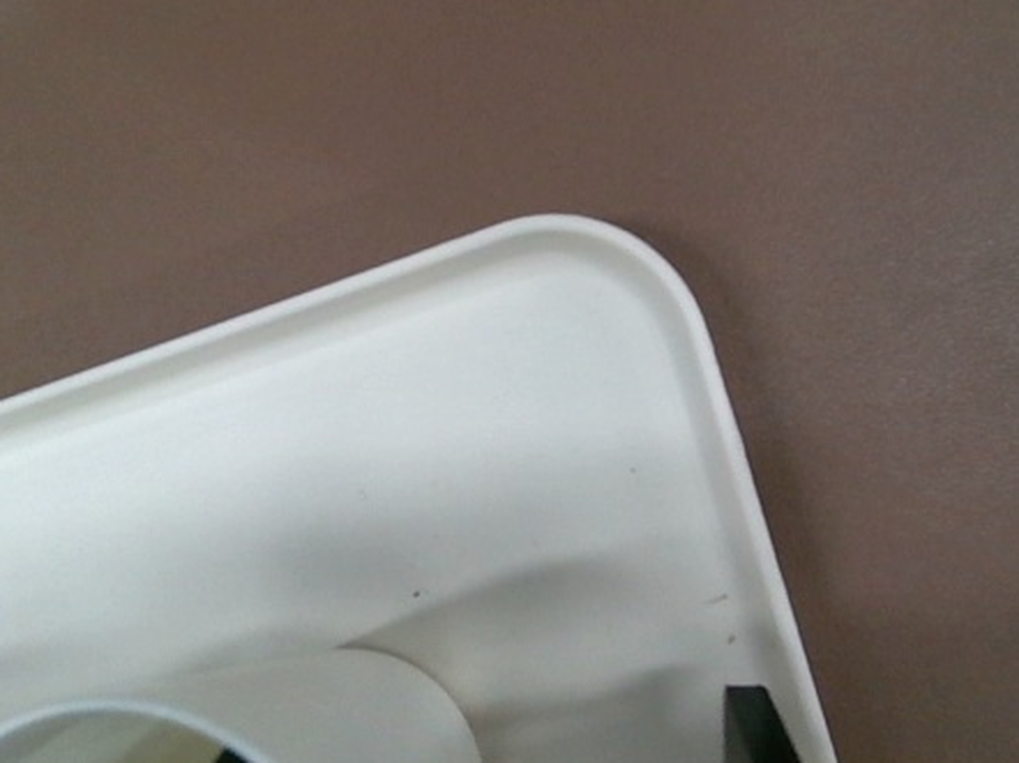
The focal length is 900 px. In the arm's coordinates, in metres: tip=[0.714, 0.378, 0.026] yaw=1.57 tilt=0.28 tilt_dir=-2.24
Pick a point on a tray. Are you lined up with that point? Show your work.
Tray: at (462, 457)
Going straight down, the gripper lands at: (546, 680)
Offset right in the picture ≈ -0.018 m
Offset up in the picture ≈ 0.047 m
Picture right, in the arm's axes = (cos(yaw), sin(yaw)) = (cos(1.57), sin(1.57)) = (0.001, 1.000)
Picture up, in the arm's axes = (-sin(yaw), cos(yaw)) = (-1.000, 0.001)
Move = offset right * picture right + offset up * picture up = -0.018 * (0.001, 1.000) + 0.047 * (-1.000, 0.001) = (-0.047, -0.018) m
Goal = tip + move = (0.714, 0.378) + (-0.047, -0.018) = (0.667, 0.360) m
Distance to move = sqrt((-0.047)^2 + (-0.018)^2) = 0.050 m
Lined up (within 0.02 m)? 0.050 >= 0.02, so no
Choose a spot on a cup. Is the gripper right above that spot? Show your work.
Cup: at (353, 734)
Going straight down, the gripper lands at: (546, 680)
Offset right in the picture ≈ -0.024 m
Offset up in the picture ≈ 0.000 m
Picture right, in the arm's axes = (cos(yaw), sin(yaw)) = (cos(1.57), sin(1.57)) = (0.001, 1.000)
Picture up, in the arm's axes = (-sin(yaw), cos(yaw)) = (-1.000, 0.001)
Move = offset right * picture right + offset up * picture up = -0.024 * (0.001, 1.000) + 0.000 * (-1.000, 0.001) = (0.000, -0.024) m
Goal = tip + move = (0.714, 0.378) + (0.000, -0.024) = (0.714, 0.354) m
Distance to move = sqrt(0.000^2 + (-0.024)^2) = 0.024 m
Lined up (within 0.02 m)? 0.024 >= 0.02, so no
